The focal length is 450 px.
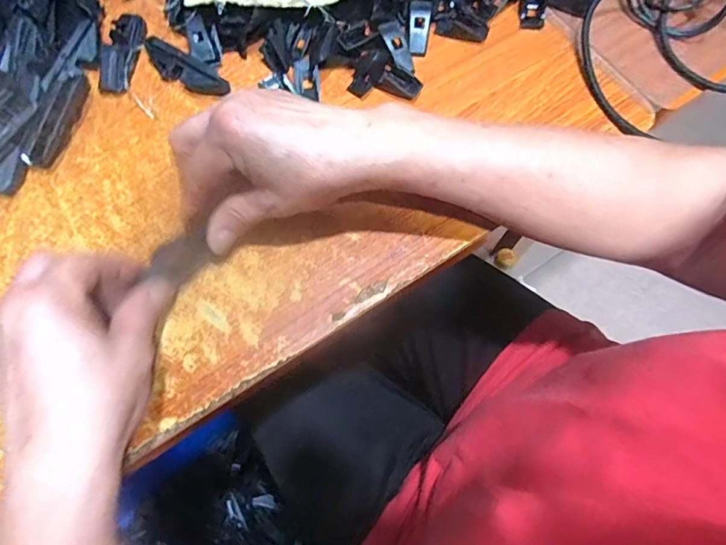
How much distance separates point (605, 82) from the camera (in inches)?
13.83

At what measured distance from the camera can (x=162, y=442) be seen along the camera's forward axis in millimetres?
269

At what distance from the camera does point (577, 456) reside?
0.228m

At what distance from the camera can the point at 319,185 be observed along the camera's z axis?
257 millimetres

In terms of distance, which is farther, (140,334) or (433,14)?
(433,14)

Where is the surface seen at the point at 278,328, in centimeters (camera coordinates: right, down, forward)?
(-5.5, 3.6, 29.2)

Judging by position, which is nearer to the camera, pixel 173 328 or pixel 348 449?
pixel 173 328

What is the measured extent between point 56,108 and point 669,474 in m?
0.435

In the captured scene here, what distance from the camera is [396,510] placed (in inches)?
14.72

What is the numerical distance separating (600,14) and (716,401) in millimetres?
329

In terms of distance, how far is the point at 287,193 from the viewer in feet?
0.850

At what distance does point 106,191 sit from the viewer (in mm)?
326

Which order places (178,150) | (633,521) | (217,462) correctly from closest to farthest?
(633,521) → (178,150) → (217,462)

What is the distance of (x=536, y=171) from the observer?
260 mm

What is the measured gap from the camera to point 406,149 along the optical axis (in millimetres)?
256

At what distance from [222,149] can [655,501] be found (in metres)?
0.264

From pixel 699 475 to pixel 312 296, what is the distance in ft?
0.708

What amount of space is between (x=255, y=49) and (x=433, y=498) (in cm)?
37.4

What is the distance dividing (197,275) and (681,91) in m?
0.392

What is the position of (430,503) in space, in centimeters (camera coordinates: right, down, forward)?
(4.9, 16.8, 32.9)

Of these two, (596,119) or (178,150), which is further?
(596,119)

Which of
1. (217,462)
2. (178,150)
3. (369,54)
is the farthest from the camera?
(217,462)

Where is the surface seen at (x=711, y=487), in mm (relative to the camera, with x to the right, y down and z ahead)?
(137, 84, 178)
